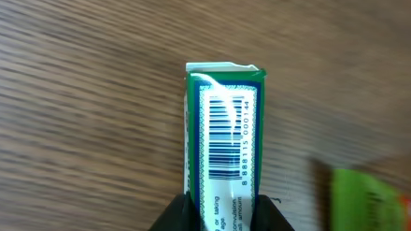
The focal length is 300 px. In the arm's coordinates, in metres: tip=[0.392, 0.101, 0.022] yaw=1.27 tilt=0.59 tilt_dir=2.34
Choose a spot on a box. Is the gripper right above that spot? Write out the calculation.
Box: pixel (223, 143)
Spot straight below the gripper: (221, 208)
Gap right in the picture ≈ -0.006 m
Gap up in the picture ≈ 0.021 m
Picture right, in the arm's axes = (cos(yaw), sin(yaw)) = (cos(1.27), sin(1.27)) = (0.296, 0.955)
Picture up, in the arm's axes = (-sin(yaw), cos(yaw)) = (-0.955, 0.296)
Move = gap right × picture right + gap up × picture up = -0.006 × (0.296, 0.955) + 0.021 × (-0.955, 0.296) = (-0.022, 0.000) m
Target = tip + move = (0.392, 0.101) + (-0.022, 0.000) = (0.370, 0.101) m
Distance to move = √((-0.022)² + 0.000²) = 0.022 m
Lined up (within 0.02 m)? 0.022 ≥ 0.02, so no
